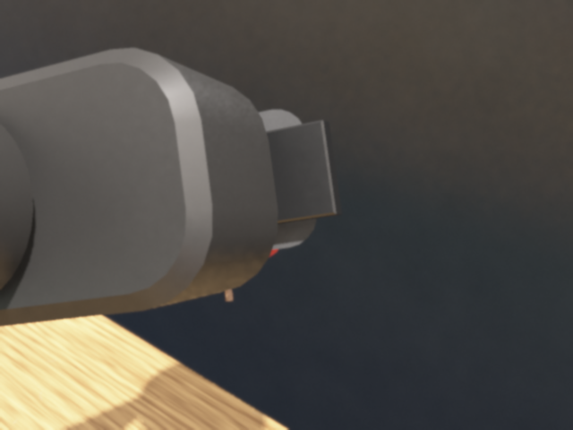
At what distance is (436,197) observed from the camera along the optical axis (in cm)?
54.0

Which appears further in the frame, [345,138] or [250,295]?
[250,295]

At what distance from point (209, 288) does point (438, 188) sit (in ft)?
1.373

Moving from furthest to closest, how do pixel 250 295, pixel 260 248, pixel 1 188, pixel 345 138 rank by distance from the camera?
pixel 250 295 > pixel 345 138 > pixel 260 248 > pixel 1 188

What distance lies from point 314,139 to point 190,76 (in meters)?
0.038

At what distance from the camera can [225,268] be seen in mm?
138

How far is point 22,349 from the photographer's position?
44.1 centimetres

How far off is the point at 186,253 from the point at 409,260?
1.561 feet

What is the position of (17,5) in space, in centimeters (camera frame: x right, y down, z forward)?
(-31.6, -24.6, 81.0)

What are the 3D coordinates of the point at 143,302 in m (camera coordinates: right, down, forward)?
(-0.027, 0.016, 0.129)

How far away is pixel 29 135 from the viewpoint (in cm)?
13.5

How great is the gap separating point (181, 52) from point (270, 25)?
0.398 ft

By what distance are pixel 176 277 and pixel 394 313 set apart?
0.513 m

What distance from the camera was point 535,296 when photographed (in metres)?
0.519

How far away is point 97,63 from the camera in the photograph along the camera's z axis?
0.429 feet

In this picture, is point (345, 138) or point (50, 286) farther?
point (345, 138)

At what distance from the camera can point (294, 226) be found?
0.167 metres

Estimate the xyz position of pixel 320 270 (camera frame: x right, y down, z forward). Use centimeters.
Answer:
(3.3, 5.4, 65.9)

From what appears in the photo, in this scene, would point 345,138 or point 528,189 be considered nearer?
point 528,189

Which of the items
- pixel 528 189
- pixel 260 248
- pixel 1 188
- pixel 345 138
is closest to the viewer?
pixel 1 188

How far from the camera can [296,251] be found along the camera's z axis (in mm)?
669

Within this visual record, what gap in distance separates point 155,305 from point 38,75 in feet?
0.168

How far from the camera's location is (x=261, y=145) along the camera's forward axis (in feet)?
0.506
